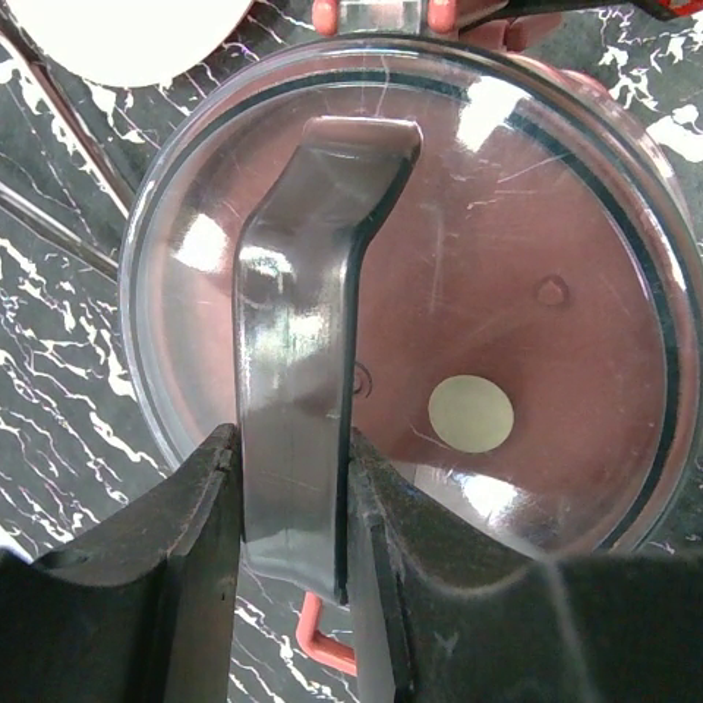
Operator: Looking at this wrist camera image, in which direction, left or right, would the top lid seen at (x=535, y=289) have to be shifted to sit in line with the gripper?
Robot: left
Operator: Would a person carrying the handle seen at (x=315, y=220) over to the top lid have to move it toward the right or the left side of the photo?
Robot: right
